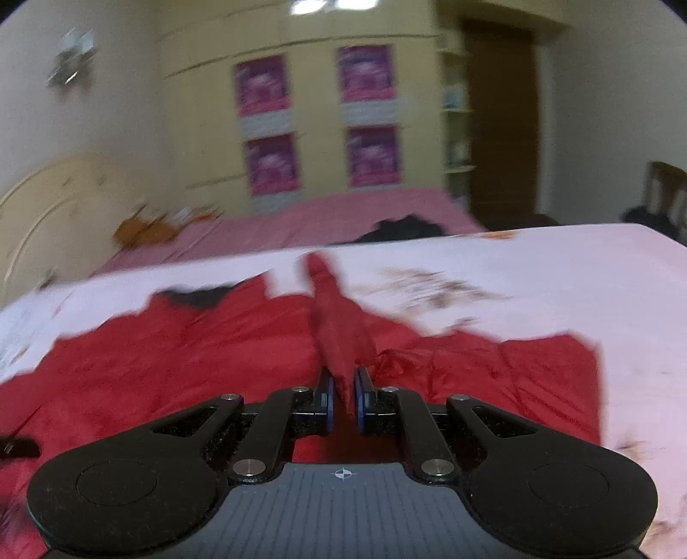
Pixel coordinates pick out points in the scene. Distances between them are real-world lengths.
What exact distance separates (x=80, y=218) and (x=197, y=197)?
1205 mm

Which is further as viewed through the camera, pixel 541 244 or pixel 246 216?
pixel 246 216

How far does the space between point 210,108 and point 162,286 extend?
2.089 m

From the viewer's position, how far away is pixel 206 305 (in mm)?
412

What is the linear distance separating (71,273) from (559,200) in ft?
12.443

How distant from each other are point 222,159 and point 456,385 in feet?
7.937

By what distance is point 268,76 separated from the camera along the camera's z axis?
183.3 centimetres

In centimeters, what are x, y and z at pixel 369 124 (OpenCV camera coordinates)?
(17.8, -122.1, 206.3)

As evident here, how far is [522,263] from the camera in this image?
1.469ft

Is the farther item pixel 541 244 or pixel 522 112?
pixel 522 112

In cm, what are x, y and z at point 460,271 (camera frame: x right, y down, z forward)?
(17.1, -3.6, 44.7)

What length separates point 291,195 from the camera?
7.607 feet

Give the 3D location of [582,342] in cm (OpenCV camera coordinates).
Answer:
(26.3, 5.2, 27.9)

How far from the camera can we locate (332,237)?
4.406 feet

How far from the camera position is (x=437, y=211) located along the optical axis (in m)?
1.498

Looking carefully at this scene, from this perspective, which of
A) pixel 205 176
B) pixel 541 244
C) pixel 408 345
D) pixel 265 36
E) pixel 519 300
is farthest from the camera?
pixel 205 176

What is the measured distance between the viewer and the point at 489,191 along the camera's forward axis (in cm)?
274.7

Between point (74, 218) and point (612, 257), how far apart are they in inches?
75.90

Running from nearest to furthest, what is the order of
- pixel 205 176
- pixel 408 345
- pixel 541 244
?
pixel 408 345 → pixel 541 244 → pixel 205 176

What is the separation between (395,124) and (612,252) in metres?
1.992

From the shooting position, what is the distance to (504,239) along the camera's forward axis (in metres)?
0.534

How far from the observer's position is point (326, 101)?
1963 millimetres

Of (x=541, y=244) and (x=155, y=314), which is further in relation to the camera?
(x=541, y=244)
